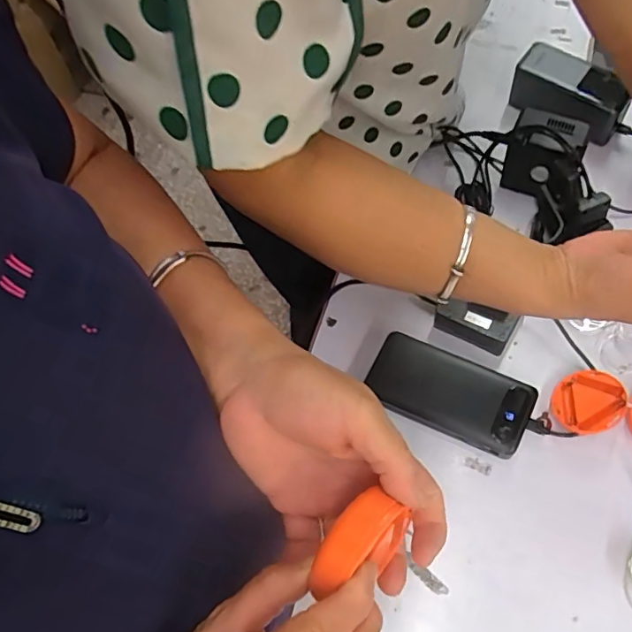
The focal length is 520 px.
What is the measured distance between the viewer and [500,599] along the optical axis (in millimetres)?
399

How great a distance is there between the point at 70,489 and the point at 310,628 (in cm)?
11.4

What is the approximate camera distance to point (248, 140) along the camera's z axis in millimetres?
302

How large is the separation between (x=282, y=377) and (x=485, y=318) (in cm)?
31.2

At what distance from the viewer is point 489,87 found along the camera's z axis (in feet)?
2.311

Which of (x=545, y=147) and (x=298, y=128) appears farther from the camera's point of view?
(x=545, y=147)

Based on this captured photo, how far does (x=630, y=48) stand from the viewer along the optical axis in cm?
47.8

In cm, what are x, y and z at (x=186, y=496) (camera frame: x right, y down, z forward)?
(-6.3, 9.1, 25.9)

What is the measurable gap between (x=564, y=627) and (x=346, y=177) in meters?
0.391

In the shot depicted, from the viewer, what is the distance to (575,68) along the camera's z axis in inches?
24.05

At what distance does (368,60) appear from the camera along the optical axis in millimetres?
392

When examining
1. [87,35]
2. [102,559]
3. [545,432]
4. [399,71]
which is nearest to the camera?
[102,559]

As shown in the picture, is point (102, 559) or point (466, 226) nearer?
point (102, 559)

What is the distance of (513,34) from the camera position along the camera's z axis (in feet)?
2.368

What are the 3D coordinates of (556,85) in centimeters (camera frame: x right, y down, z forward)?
(27.6, -25.5, 61.4)

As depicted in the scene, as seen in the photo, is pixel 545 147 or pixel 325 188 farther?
pixel 545 147

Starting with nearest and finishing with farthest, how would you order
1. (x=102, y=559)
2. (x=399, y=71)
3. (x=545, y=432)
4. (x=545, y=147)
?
(x=102, y=559) < (x=399, y=71) < (x=545, y=432) < (x=545, y=147)

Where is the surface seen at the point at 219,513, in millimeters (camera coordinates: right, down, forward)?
(-50, 107, 273)

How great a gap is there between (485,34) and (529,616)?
0.706 m

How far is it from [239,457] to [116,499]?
2.43 inches

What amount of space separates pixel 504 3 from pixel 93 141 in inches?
26.04

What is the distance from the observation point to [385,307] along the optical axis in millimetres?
555

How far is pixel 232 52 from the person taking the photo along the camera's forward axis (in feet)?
0.899
